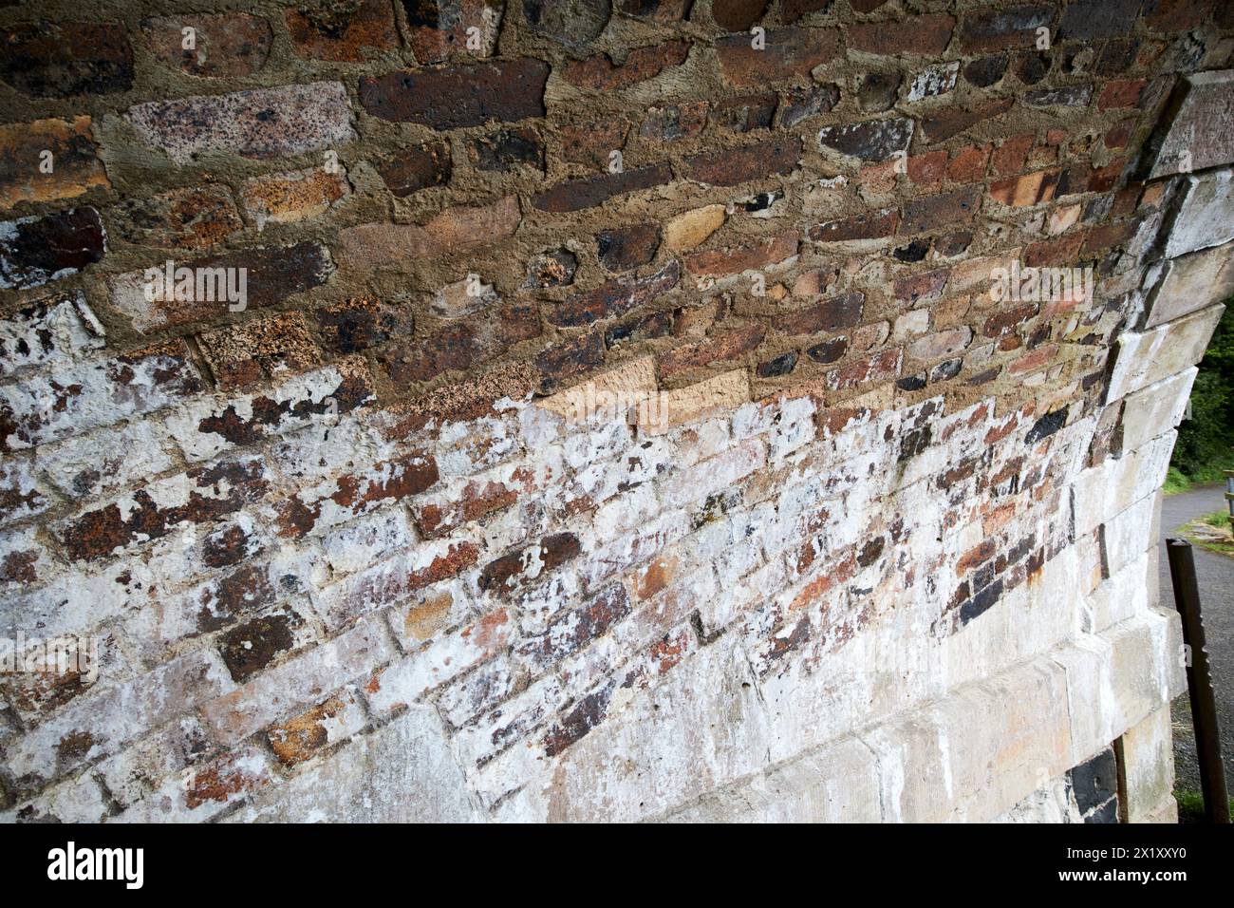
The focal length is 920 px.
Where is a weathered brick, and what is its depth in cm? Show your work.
Location: (248, 122)
Opposite edges: (135, 128), (349, 116)
Size in the image = sqrt((349 - 135)^2 + (128 - 116)^2) = 214 px
True size ≈ 22.9 cm
Depth = focal length * true size / size in the image = 920 * 22.9 / 214 = 98.4 cm
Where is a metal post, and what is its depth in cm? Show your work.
Location: (1200, 682)
Opposite edges: (1177, 539), (1220, 821)
Size in the image = sqrt((1220 - 1177)^2 + (821 - 539)^2) = 285 px
True size ≈ 93.0 cm
Depth = focal length * true size / size in the image = 920 * 93.0 / 285 = 300.2 cm
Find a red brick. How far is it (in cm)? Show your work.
Location: (600, 188)
Opposite edges: (532, 204), (671, 172)
Size in the image = sqrt((671 - 532)^2 + (204 - 172)^2) = 143 px
True size ≈ 18.7 cm
Depth = focal length * true size / size in the image = 920 * 18.7 / 143 = 120.3 cm
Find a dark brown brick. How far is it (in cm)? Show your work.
Location: (459, 93)
Opposite edges: (361, 101), (543, 87)
Size in the image = sqrt((543 - 361)^2 + (101 - 87)^2) = 183 px
True size ≈ 21.3 cm
Depth = focal length * true size / size in the image = 920 * 21.3 / 183 = 107.1 cm
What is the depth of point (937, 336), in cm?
175.7
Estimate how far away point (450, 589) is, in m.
1.327
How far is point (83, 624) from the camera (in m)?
1.052
